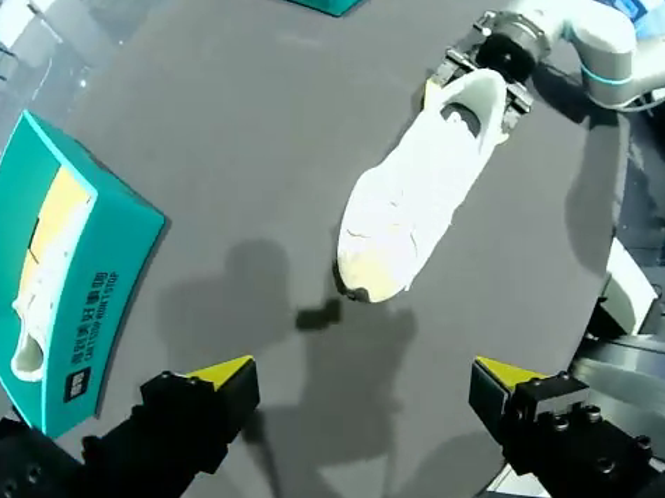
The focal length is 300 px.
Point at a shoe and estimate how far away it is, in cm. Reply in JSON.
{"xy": [409, 195], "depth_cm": 27.9}
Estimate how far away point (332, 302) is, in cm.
33.8
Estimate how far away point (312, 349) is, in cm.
33.1
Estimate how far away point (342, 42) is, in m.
0.36
